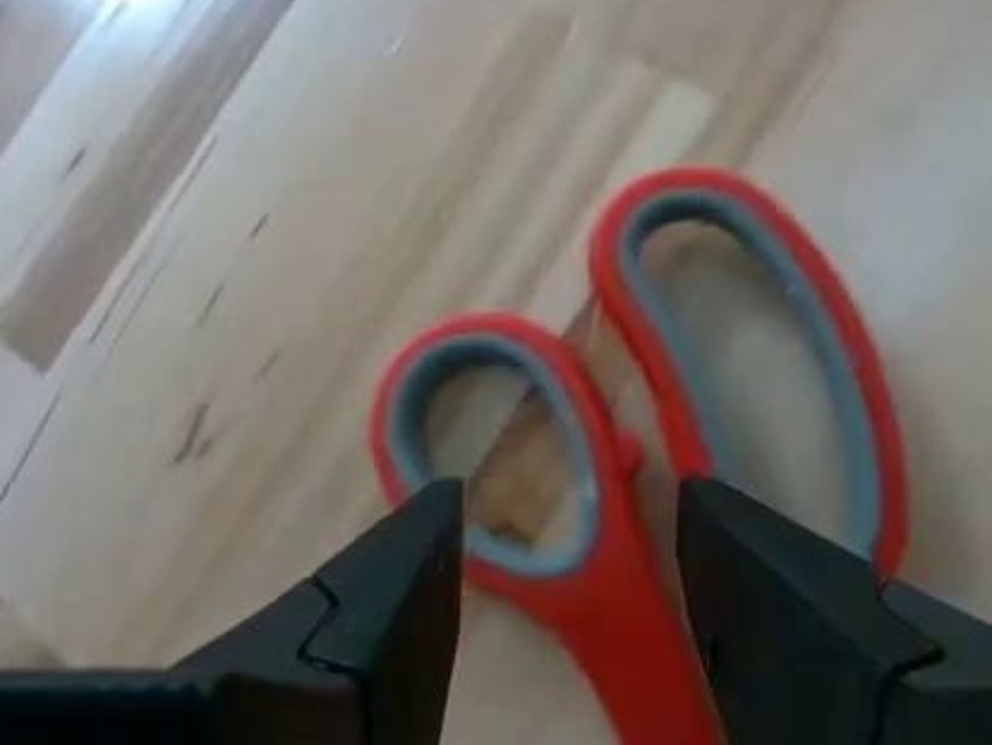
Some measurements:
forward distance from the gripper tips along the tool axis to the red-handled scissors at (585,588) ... 0.7 cm.
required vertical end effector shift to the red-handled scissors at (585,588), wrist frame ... Down: 1.6 cm.
